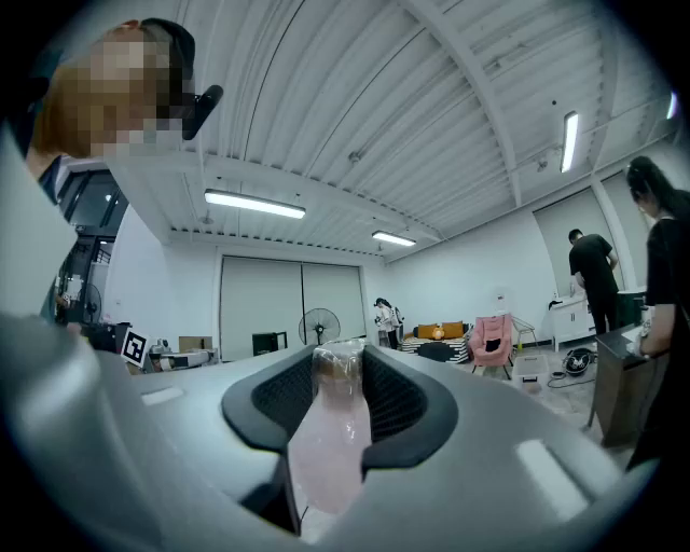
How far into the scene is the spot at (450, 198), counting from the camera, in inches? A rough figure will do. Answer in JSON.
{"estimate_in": 95}
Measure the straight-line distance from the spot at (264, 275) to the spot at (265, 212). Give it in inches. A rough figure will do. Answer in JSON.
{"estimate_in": 61}
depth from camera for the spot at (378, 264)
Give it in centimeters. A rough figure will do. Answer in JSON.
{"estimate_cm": 516}
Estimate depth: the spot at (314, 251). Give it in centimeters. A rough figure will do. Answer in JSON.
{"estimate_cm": 400}
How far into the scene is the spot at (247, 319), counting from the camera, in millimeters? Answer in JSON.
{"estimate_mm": 3042}
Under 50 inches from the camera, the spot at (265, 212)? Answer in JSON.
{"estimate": false}
